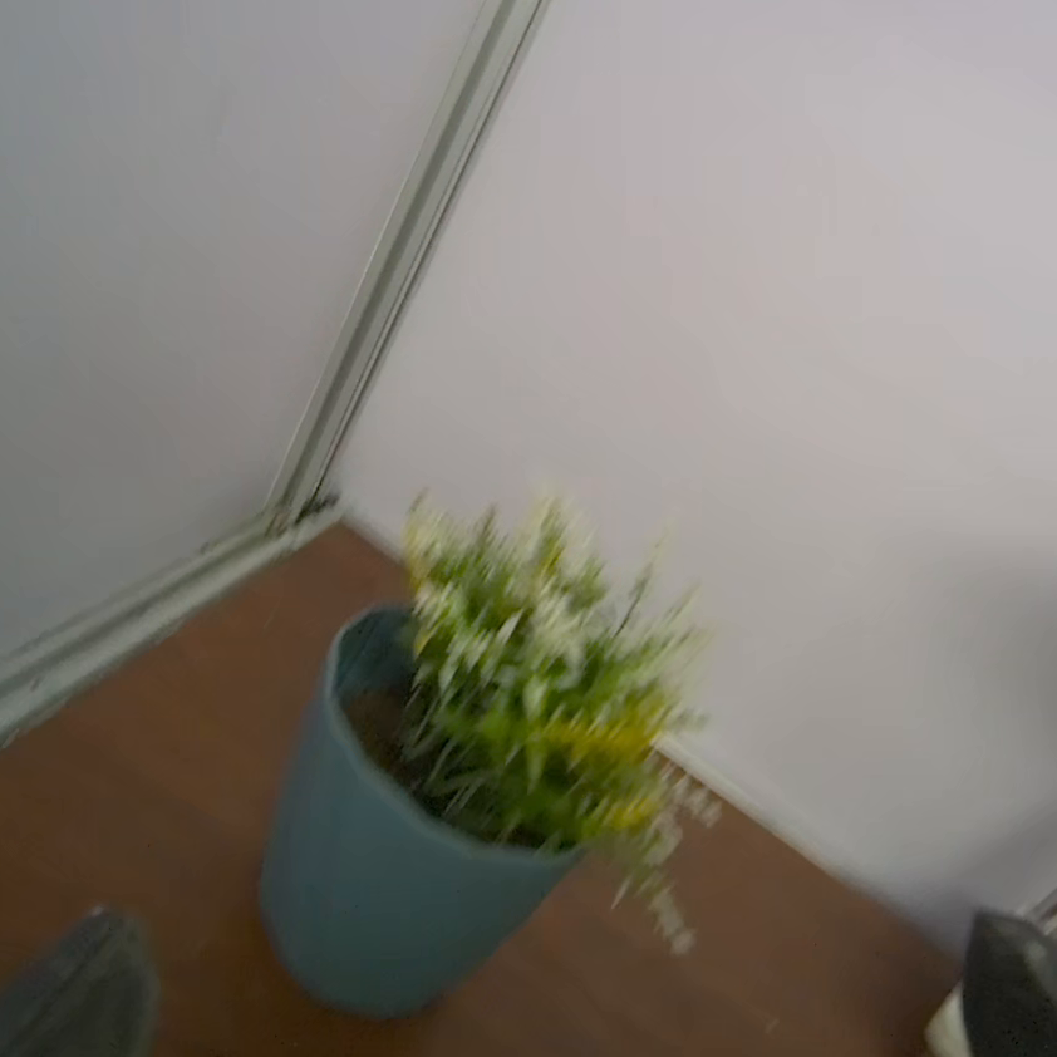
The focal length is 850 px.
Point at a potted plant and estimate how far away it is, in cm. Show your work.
Location: (478, 766)
Endpoints: (292, 761), (656, 754)
Apparent size = √((656 - 292)² + (761 - 754)²) = 364 px
Real size ≈ 14.2 cm
Distance = focal length · real size / apparent size = 850 · 14.2 / 364 = 33.2 cm
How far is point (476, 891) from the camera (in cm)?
31.1
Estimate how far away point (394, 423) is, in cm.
67.1
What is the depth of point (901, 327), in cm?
54.5
